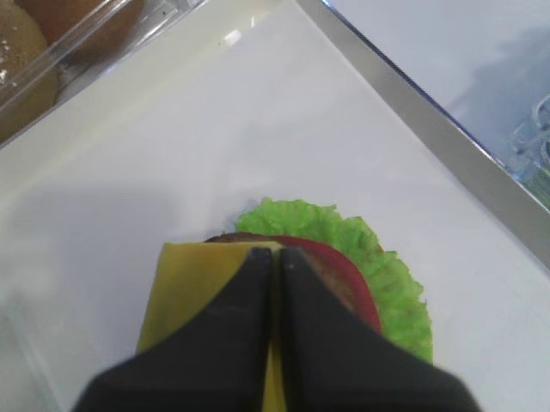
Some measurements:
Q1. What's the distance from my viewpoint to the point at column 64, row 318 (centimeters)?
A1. 22.3

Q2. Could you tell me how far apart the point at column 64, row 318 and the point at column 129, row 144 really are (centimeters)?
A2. 10.1

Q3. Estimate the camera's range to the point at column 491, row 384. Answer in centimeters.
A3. 18.7

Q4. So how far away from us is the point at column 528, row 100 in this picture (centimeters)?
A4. 22.1

